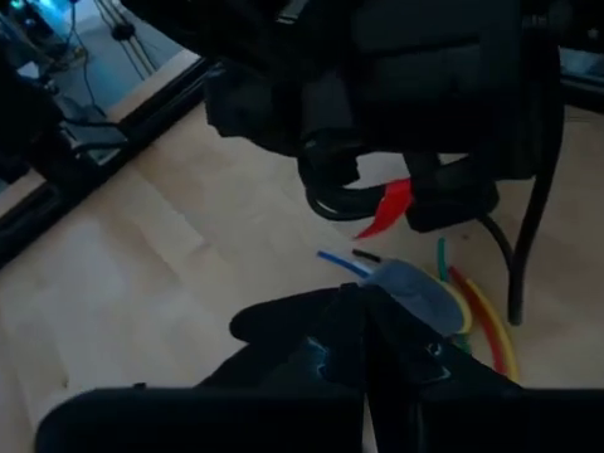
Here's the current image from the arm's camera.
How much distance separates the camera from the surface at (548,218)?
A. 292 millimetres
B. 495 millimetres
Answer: A
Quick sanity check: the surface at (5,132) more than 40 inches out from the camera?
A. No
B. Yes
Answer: A
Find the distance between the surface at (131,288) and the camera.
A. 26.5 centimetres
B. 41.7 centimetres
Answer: B
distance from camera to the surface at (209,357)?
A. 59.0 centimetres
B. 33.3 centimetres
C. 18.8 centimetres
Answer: B
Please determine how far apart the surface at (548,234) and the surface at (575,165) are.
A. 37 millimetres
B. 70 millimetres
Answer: B
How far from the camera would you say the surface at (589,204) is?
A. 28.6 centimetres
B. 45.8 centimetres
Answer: A
